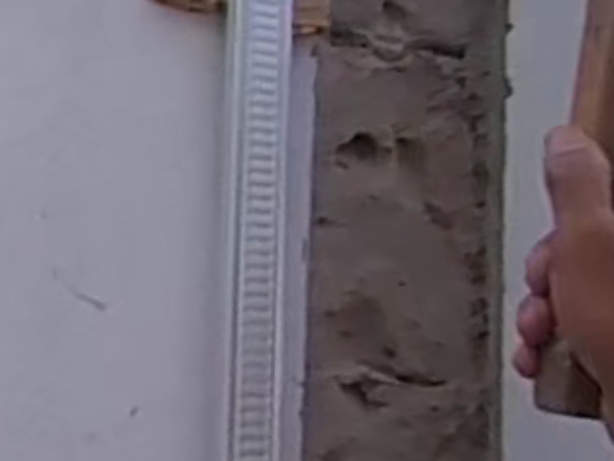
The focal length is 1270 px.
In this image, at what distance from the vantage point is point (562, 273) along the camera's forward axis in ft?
1.781

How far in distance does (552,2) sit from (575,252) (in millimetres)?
213

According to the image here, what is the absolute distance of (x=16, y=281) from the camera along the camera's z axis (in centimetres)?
58.8

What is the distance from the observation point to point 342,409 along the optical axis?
0.681 m

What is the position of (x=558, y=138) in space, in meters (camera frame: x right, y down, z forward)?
(0.109, -0.040, 0.565)

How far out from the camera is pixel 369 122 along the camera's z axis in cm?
72.2

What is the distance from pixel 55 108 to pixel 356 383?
0.719 ft

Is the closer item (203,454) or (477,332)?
(203,454)

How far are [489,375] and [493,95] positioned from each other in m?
0.167

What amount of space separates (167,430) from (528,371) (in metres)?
0.165

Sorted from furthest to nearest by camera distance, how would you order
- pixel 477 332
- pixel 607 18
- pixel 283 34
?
pixel 477 332
pixel 283 34
pixel 607 18

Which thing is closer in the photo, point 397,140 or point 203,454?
point 203,454

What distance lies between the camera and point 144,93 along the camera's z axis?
2.002 ft

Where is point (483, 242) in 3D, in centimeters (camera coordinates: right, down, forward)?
(9.7, 0.6, 71.3)

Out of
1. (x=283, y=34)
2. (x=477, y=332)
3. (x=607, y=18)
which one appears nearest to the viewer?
(x=607, y=18)

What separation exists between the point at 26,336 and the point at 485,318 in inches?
10.09

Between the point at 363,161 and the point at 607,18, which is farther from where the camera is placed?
the point at 363,161

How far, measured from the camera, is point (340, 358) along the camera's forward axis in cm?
68.4

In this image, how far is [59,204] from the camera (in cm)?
59.5

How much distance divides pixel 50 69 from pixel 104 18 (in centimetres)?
3.9

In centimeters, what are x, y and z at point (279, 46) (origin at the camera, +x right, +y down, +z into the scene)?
(-1.4, -9.2, 63.0)

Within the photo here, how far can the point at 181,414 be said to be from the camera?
0.591 m

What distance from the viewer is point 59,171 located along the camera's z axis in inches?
23.56
